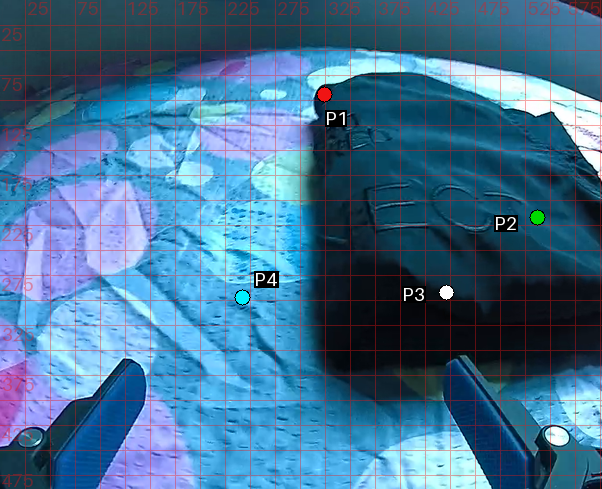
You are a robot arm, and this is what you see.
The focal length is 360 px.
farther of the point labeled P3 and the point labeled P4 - The point labeled P4
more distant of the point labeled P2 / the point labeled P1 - The point labeled P1
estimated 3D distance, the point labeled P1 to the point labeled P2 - 258 mm
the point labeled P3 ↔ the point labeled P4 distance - 116 mm
